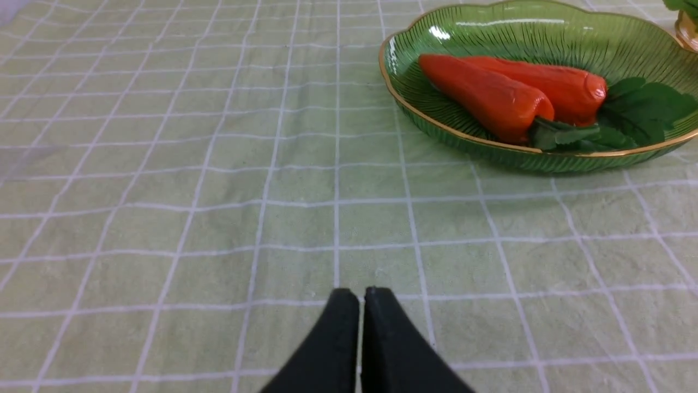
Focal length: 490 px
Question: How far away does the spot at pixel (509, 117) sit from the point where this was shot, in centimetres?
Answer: 33.8

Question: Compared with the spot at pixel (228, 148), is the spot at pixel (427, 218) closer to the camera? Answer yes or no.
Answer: yes

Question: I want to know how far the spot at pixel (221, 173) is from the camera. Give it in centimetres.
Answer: 35.3

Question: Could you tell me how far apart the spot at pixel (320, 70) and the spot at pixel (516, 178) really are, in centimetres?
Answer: 21.8

